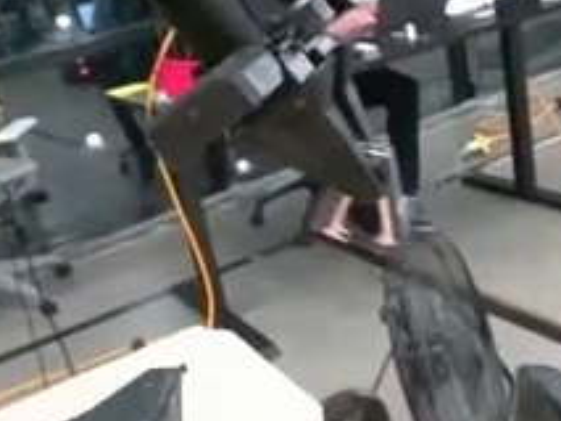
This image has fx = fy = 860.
> Looking at this photo, is pixel x=82, y=248 or pixel x=301, y=290 farther from where the picture was taken?
pixel x=82, y=248
> how far apart pixel x=53, y=393 and pixel x=117, y=159
Measure in feet. No need to be exact. Digits only.
11
> What is the Euclidean distance between pixel x=301, y=290 and pixel x=164, y=303 (feet)? No need to be exact. Digits only.
2
> 6 ft: is pixel x=164, y=303 farther than that from the camera?
yes
